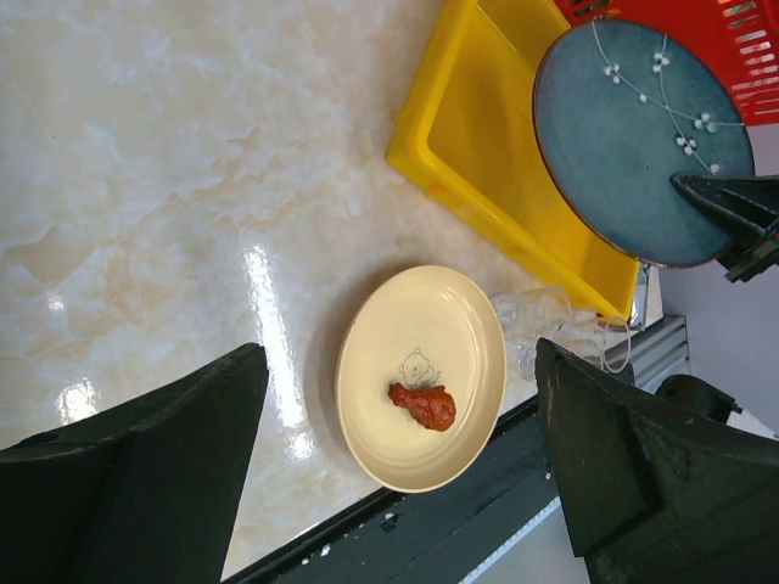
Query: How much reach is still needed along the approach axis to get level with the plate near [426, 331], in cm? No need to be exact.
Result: 18 cm
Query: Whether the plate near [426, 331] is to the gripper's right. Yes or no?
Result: Yes
